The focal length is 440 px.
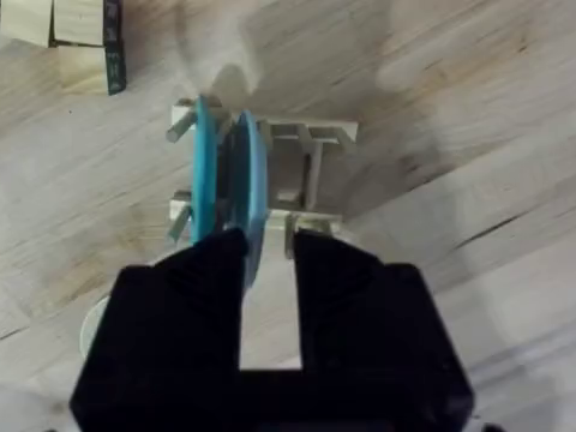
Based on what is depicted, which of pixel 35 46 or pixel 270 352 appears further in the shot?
pixel 270 352

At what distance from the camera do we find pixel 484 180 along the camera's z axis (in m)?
0.33

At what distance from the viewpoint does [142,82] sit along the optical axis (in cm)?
29.9

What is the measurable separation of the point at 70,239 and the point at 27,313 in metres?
0.08

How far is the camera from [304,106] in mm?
308

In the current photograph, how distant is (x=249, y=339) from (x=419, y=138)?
0.21 meters

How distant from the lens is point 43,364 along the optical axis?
38.0 centimetres

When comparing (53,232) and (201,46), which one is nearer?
(201,46)

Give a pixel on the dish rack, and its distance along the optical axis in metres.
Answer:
(295, 162), 0.321 metres

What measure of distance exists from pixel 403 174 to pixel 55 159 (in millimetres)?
257

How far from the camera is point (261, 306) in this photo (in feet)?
1.19

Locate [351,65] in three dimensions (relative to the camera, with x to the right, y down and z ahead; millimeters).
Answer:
(42, -102, 299)

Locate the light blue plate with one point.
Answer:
(257, 180)

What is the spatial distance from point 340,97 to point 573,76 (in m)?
0.16

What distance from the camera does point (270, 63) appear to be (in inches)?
11.70

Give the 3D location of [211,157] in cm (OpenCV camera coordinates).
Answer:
(-3.9, -3.0, 22.3)

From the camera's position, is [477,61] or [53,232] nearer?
[477,61]

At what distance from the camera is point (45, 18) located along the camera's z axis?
25.6 cm

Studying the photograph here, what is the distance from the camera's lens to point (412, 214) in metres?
0.34
